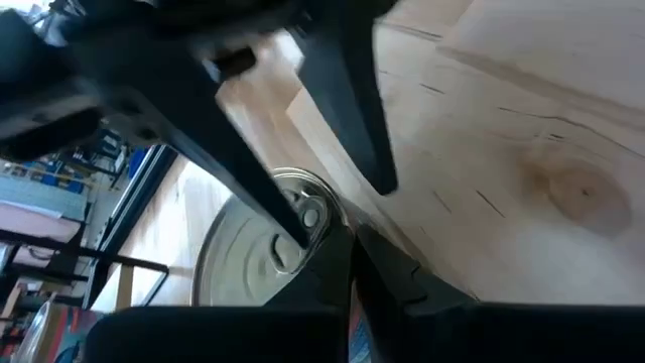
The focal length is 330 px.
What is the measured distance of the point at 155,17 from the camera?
0.312 ft

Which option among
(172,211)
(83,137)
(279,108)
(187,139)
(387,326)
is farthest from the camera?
(172,211)

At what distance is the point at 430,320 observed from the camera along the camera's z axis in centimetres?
4.8

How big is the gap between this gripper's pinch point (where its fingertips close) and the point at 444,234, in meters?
0.044

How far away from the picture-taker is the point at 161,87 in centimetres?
9.1

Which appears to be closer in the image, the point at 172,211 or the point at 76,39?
the point at 76,39

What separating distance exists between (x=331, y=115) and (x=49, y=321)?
0.253 metres

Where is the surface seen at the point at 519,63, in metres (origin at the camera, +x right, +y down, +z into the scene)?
(0.081, -0.050, 0.134)

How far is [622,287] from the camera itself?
0.088 m

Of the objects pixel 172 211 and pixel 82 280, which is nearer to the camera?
pixel 172 211

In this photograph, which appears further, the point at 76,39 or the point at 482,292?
the point at 482,292

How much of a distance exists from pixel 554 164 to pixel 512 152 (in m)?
0.015

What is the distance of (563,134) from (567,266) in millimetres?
45

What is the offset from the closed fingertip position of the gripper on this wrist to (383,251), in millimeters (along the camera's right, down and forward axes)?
(5, -2, -27)

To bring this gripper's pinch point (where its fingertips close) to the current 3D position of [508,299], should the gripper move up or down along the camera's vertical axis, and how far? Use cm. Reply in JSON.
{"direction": "down", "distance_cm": 1.9}

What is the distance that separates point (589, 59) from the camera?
0.114 metres

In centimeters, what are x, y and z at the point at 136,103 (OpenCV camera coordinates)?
(-5.5, -2.4, 9.5)

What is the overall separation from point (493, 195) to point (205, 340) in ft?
0.382

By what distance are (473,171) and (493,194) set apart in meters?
0.013

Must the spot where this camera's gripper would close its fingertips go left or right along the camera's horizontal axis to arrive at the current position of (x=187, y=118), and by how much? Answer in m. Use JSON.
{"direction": "left", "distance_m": 0.051}

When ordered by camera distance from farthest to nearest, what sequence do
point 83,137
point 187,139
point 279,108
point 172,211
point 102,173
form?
point 102,173, point 172,211, point 279,108, point 83,137, point 187,139

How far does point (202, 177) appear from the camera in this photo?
35.9cm

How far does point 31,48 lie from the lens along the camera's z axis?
0.259ft

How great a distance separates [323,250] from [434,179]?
0.080 m

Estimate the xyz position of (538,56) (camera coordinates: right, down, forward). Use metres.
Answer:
(0.085, -0.051, 0.129)

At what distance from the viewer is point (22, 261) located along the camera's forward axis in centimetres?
352.6

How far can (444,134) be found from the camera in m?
0.148
